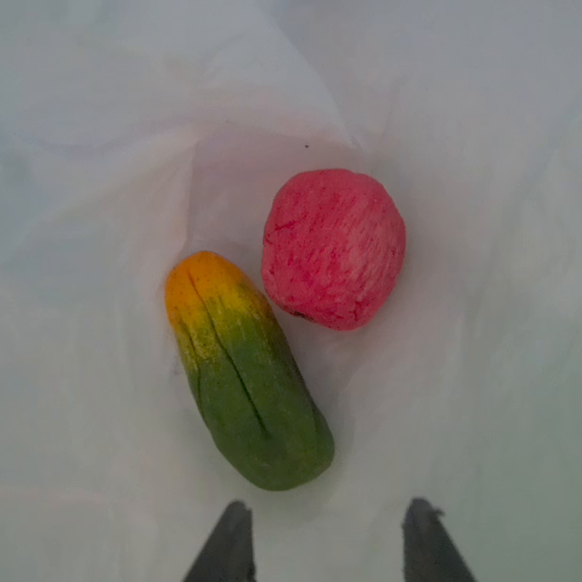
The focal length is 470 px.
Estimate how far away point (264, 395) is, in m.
0.211
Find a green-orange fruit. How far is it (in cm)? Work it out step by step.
Location: (260, 415)
Opposite edges: (186, 258), (296, 487)
Size in the image = √((296 − 186)² + (487 − 258)²) = 254 px
Physical size ≈ 11.4 cm
Depth = focal length × physical size ÷ size in the image = 470 × 11.4 ÷ 254 = 21.1 cm
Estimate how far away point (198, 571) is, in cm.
7.1
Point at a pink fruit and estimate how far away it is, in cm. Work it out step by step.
Location: (336, 226)
Opposite edges: (308, 319), (358, 173)
Size in the image = √((358 − 308)² + (319 − 173)²) = 154 px
Physical size ≈ 6.7 cm
Depth = focal length × physical size ÷ size in the image = 470 × 6.7 ÷ 154 = 20.4 cm
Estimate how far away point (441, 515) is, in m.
0.198
